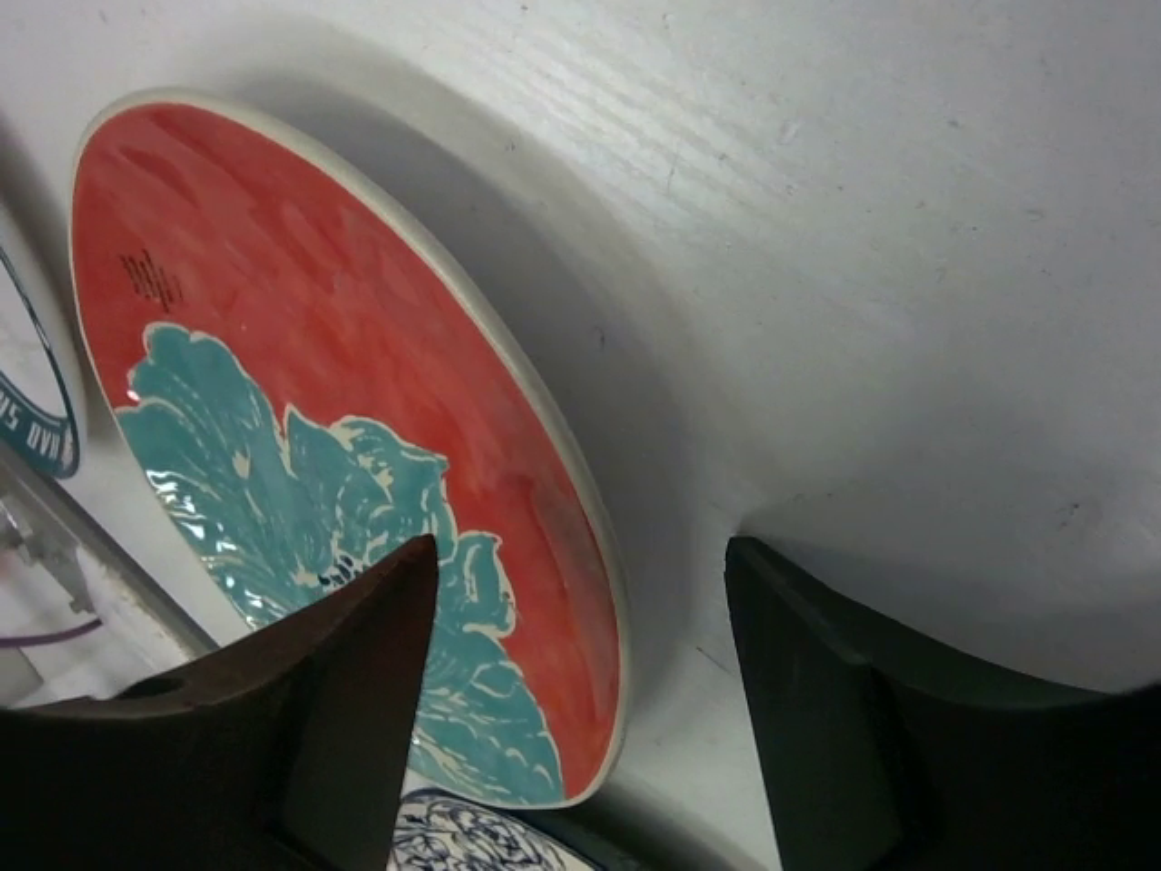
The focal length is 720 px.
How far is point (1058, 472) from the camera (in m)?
0.109
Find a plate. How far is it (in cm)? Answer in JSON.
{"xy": [323, 400], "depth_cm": 19.6}
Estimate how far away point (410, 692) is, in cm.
12.5
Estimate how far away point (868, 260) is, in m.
0.111
